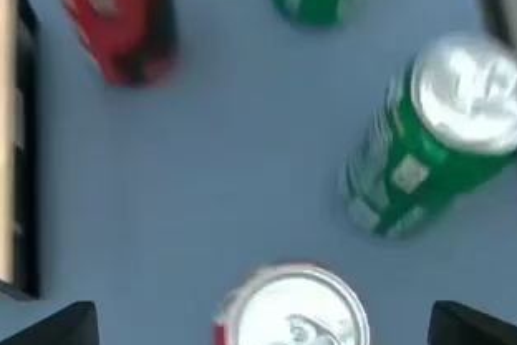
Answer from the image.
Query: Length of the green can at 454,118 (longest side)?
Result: It's about 12 centimetres long.
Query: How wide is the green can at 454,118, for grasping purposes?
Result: That'd be about 6 centimetres.
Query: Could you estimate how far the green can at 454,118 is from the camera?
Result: Its depth is about 23 centimetres.
